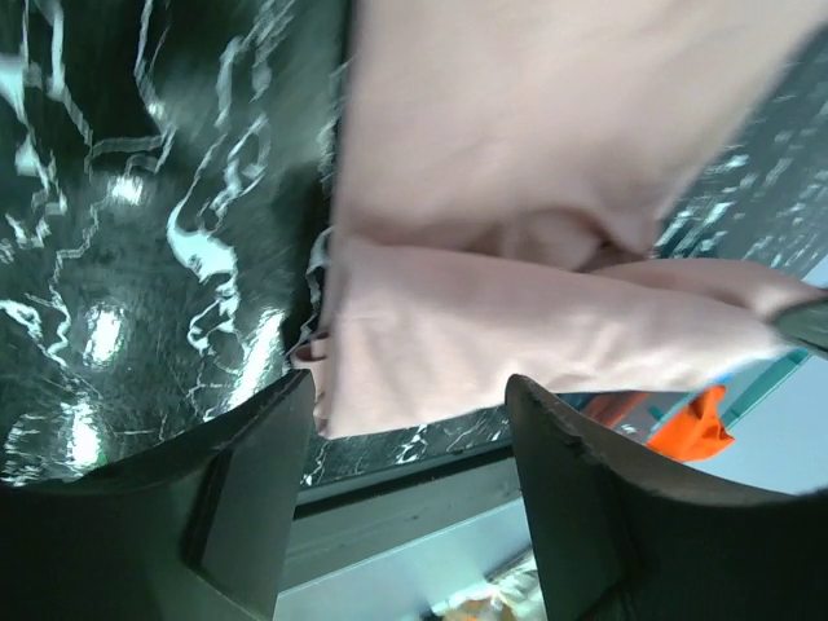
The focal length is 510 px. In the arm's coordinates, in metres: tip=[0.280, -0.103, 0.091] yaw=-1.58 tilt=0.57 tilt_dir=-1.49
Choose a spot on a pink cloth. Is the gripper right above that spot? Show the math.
Pink cloth: pixel (524, 139)
Going straight down, the gripper lands at: (305, 241)
Offset right in the image ~ 0.090 m
Offset up in the image ~ 0.026 m
Image right, in the arm's axes = (cos(yaw), sin(yaw)) = (cos(-1.58), sin(-1.58)) = (-0.009, -1.000)
Image up, in the arm's axes = (-sin(yaw), cos(yaw)) = (1.000, -0.009)
Move = offset right * image right + offset up * image up = 0.090 * (-0.009, -1.000) + 0.026 * (1.000, -0.009) = (0.025, -0.090) m
New position = tip + move = (0.280, -0.103) + (0.025, -0.090) = (0.305, -0.193) m
Distance to move = sqrt(0.025**2 + (-0.090)**2) = 0.093 m
Lined up (within 0.02 m)? 0.093 >= 0.02, so no
